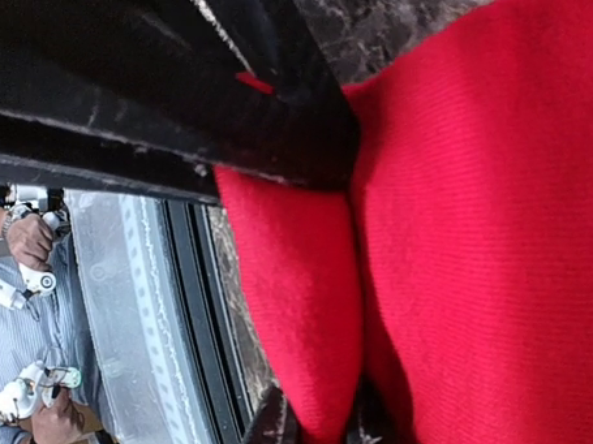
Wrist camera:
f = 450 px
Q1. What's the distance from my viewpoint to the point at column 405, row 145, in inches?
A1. 2.5 inches

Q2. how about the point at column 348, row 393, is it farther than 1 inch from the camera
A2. yes

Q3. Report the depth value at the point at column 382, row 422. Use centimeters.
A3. 6.1 centimeters

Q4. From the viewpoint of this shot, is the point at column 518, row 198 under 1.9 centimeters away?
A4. no

